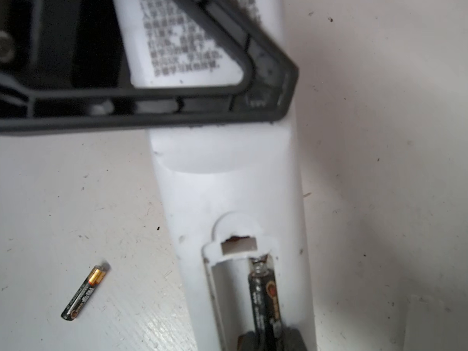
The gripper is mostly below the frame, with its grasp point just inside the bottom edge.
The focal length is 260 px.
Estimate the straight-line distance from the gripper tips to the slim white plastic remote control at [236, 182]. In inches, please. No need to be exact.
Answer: My estimate: 2 inches.
